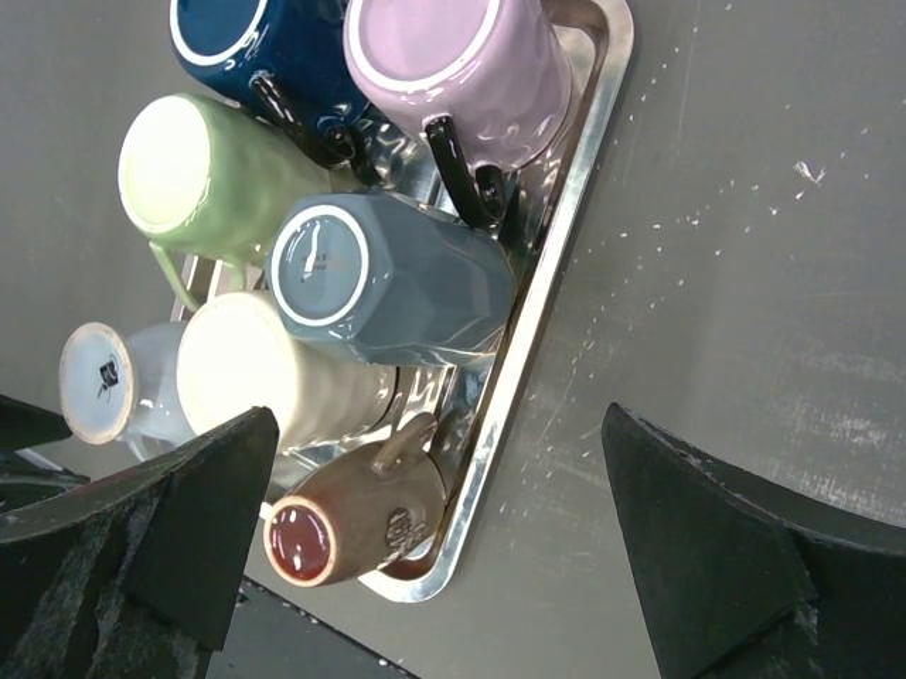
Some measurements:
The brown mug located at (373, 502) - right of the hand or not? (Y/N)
N.

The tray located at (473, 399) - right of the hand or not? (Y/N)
Y.

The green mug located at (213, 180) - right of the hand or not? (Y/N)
N.

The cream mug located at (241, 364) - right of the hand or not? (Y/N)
N.

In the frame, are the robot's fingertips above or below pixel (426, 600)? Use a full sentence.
The robot's fingertips appear above pixel (426, 600) in the frame.

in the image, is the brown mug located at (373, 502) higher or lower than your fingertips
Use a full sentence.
The brown mug located at (373, 502) is lower in the image.

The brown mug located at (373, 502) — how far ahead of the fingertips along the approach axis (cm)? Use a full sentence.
The axial distance from the jaws to the brown mug located at (373, 502) is 3.3 cm.

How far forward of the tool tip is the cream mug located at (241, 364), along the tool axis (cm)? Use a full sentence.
Projected onto the approach axis, the distance from the fingertips to the cream mug located at (241, 364) comes to 8.5 cm.

